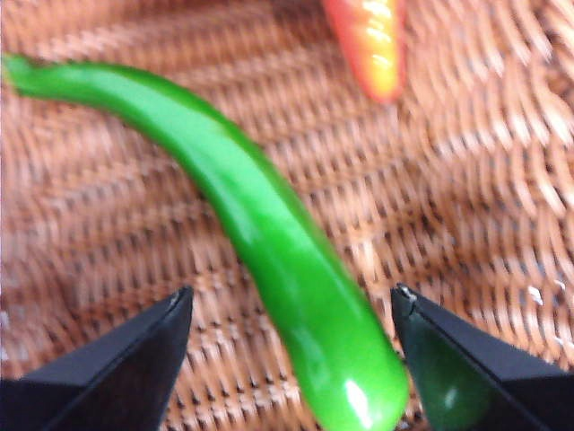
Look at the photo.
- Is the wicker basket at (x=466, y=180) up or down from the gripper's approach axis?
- up
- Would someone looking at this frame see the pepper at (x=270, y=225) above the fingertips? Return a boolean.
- true
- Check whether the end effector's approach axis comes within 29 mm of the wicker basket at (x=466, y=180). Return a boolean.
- false
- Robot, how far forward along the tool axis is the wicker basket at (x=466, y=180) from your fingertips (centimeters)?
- 1.1 cm
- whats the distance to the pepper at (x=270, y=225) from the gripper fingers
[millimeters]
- 30 mm
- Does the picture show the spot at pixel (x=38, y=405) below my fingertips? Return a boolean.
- true
